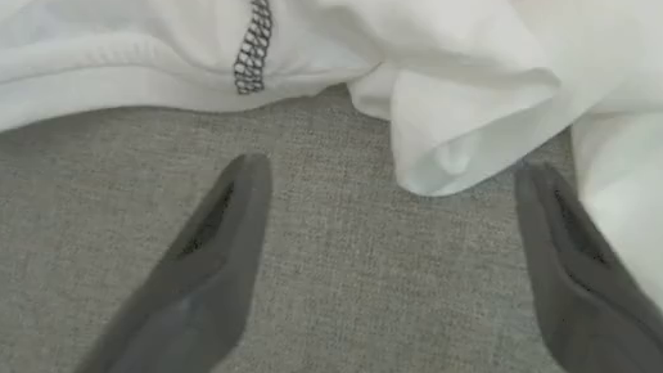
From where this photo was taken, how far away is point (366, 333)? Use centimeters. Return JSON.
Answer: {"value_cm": 16}
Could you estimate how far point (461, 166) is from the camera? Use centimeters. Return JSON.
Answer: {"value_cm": 15}
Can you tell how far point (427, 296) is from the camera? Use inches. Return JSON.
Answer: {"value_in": 6}
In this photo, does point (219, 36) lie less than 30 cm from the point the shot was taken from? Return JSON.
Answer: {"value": true}
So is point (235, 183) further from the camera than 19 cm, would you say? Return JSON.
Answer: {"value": false}
